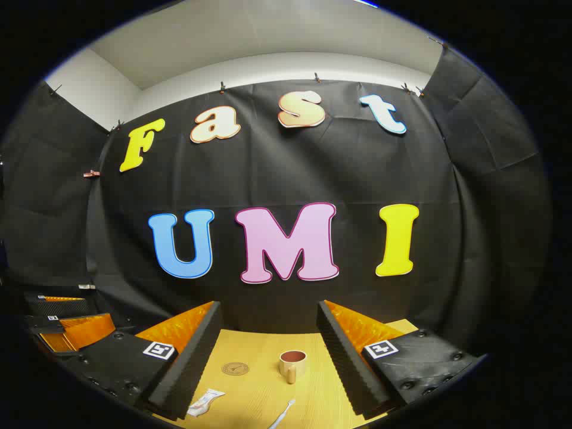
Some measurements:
Of the cup at x=292, y=364 and the surface at x=260, y=323, the more distant from the viewpoint is the surface at x=260, y=323.
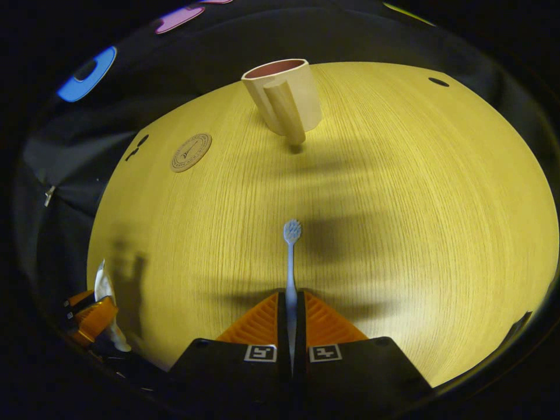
Of the surface at x=187, y=314 and the surface at x=368, y=290, the more distant from the viewpoint is the surface at x=187, y=314.
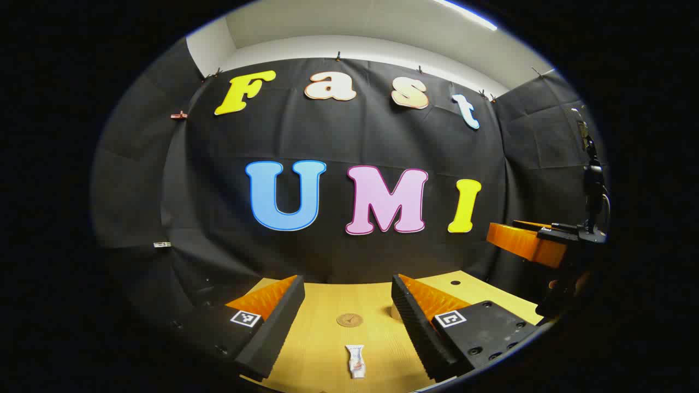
Of the round brown coaster at x=349, y=320 and the surface at x=260, y=100, the more distant from the viewpoint is the surface at x=260, y=100.
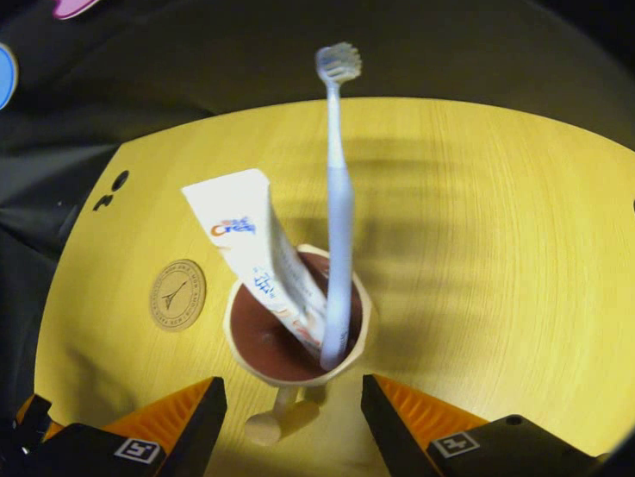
Of the surface at x=73, y=138 and the round coaster at x=176, y=296, the more distant from the viewpoint is the surface at x=73, y=138.
